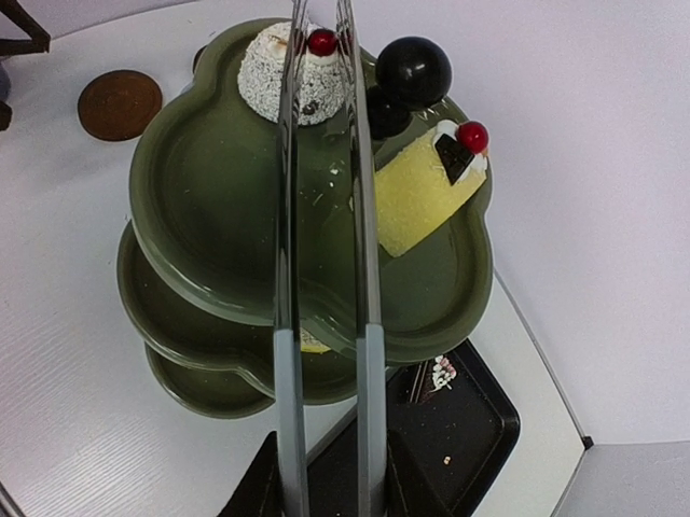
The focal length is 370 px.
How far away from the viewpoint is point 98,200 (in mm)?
342

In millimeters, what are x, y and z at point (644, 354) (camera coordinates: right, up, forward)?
(511, -159, 457)

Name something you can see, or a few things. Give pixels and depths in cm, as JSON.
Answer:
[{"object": "white coconut cake", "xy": [264, 81], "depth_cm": 15.7}, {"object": "yellow roll", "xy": [415, 194], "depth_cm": 15.1}, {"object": "black tray", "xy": [474, 425], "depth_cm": 47.4}, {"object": "olive-green three-tier stand", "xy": [206, 206], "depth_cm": 14.8}]

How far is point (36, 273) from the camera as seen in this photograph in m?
0.290

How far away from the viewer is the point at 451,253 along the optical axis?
0.186 metres

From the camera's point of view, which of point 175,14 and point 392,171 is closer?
point 392,171

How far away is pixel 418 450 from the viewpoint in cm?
42.3

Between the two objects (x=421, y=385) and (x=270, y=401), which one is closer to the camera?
(x=270, y=401)

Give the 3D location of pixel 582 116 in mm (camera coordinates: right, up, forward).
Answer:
(317, 184, 383)

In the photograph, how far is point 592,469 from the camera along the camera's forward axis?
55.7cm

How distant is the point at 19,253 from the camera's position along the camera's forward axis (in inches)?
11.23

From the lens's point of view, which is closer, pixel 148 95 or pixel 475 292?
pixel 475 292

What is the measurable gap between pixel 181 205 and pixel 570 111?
477 millimetres

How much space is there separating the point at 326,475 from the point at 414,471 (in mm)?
351

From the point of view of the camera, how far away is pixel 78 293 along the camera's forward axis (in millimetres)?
308

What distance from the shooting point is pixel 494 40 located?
411mm

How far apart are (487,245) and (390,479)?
5.79 inches

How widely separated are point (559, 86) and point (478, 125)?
37.1 cm
